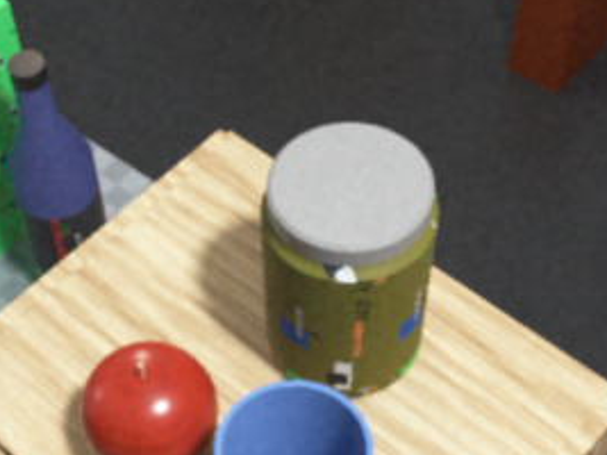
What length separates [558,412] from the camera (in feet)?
2.170

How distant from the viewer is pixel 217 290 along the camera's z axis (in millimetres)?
709

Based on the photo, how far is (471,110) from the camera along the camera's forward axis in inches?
90.75

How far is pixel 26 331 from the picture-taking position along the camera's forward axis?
2.272ft

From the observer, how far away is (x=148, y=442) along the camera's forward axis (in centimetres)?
59.3

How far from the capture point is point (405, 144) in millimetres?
601

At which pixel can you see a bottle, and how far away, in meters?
(51,169), 1.061 meters

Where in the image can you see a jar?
[346, 255]

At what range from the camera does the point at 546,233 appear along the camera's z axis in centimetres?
213.6
